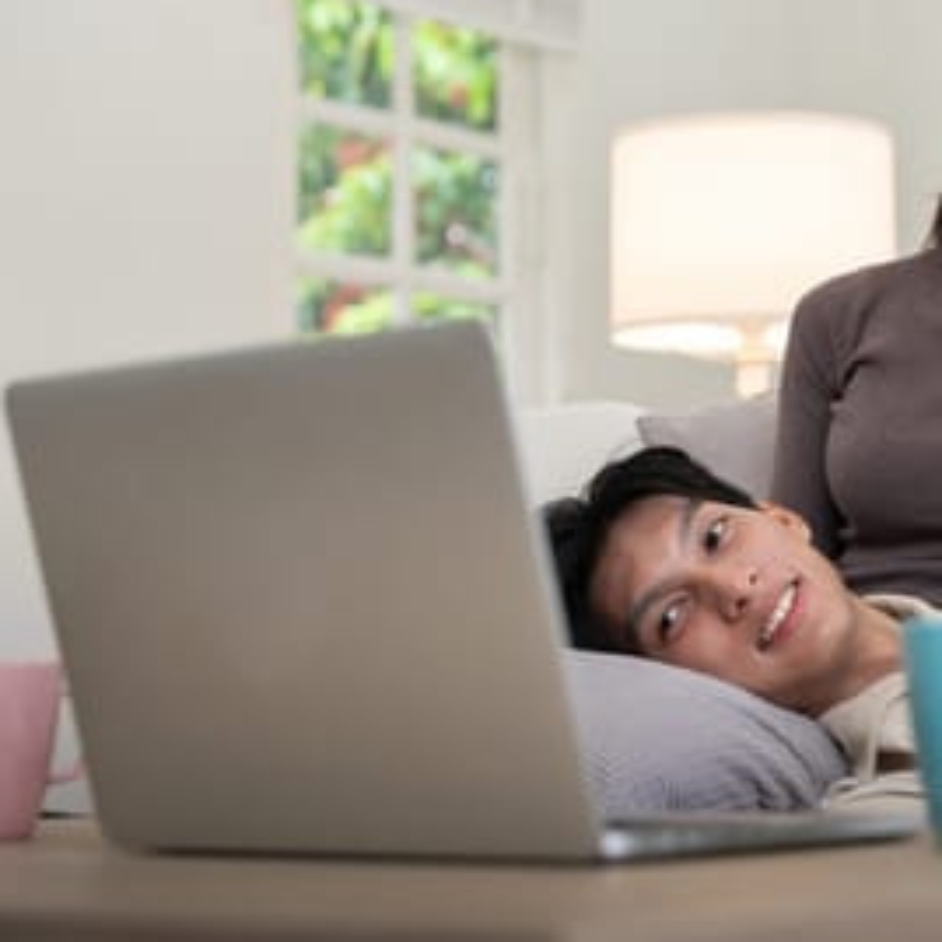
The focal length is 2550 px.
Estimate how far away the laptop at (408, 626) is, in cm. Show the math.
Opposite edges: (8, 392), (905, 832)
True size ≈ 36.0 cm
Apparent size = √((905 - 8)² + (832 - 392)²) = 999 px
Distance = focal length · true size / apparent size = 2550 · 36.0 / 999 = 91.9 cm
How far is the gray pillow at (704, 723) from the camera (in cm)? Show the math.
Opposite edges: (579, 743), (836, 744)
True size ≈ 15.1 cm
Apparent size = √((836 - 579)² + (744 - 743)²) = 257 px
Distance = focal length · true size / apparent size = 2550 · 15.1 / 257 = 149.8 cm
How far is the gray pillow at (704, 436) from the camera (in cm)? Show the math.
Opposite edges: (637, 429), (777, 429)
True size ≈ 13.0 cm
Apparent size = 777 - 637 = 140 px
Distance = focal length · true size / apparent size = 2550 · 13.0 / 140 = 236.8 cm
